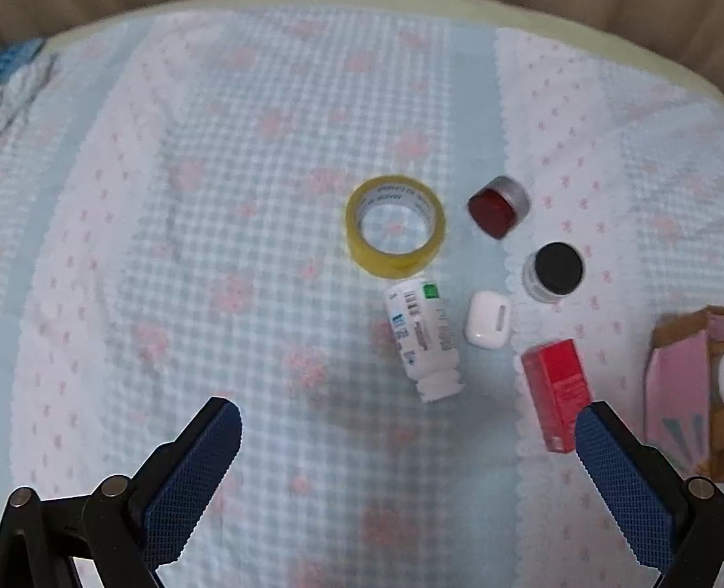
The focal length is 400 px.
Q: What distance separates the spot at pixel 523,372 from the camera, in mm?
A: 347
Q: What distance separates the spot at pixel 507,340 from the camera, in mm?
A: 358
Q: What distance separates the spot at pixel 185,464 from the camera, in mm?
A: 80
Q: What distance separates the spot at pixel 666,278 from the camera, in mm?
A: 369
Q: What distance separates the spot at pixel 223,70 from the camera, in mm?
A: 474
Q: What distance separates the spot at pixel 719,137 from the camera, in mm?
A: 436
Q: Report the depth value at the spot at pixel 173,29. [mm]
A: 519
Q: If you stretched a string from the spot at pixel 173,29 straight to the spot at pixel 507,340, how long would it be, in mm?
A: 707
